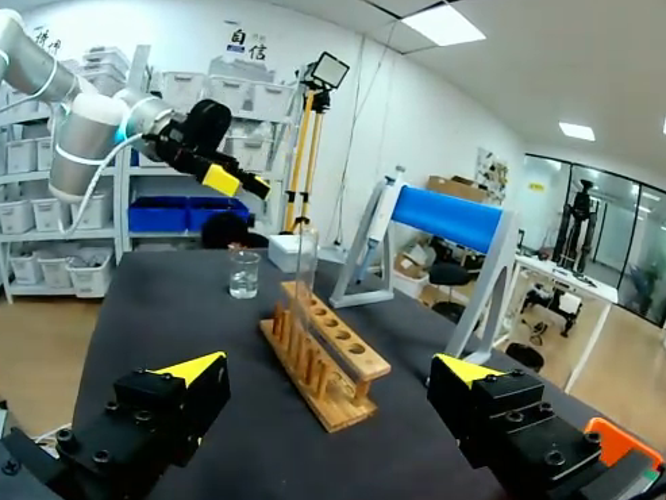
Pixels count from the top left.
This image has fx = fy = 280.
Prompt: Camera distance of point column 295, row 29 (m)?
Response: About 2.093 m.

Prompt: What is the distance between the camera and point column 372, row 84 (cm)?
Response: About 269.3 cm.

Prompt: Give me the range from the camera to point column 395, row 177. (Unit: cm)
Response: About 49.6 cm.

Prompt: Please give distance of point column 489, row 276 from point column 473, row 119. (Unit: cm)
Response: About 437.5 cm.

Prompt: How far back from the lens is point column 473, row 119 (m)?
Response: About 3.675 m.

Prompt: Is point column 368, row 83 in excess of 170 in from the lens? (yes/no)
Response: No.

